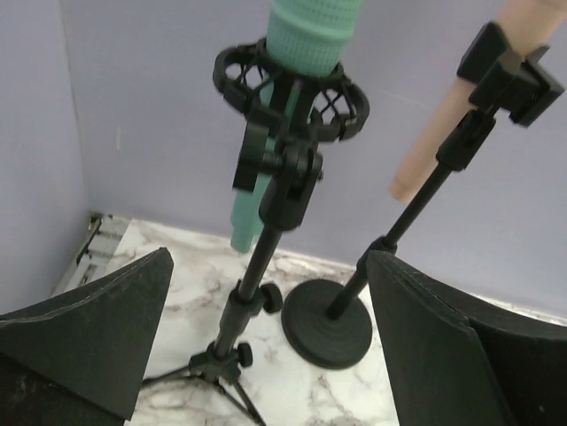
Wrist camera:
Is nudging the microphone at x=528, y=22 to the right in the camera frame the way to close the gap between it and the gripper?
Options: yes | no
no
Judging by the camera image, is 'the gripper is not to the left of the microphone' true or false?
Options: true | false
false
